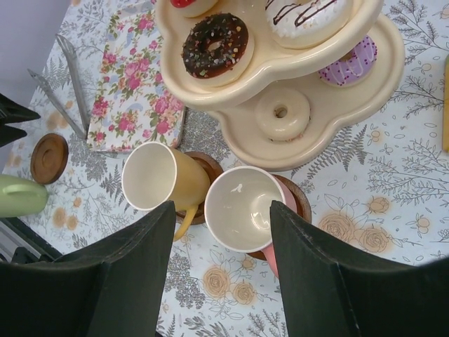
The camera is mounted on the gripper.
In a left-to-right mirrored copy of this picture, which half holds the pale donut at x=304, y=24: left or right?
left
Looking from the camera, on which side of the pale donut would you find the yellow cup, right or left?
left
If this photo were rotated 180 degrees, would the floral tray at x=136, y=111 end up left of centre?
no
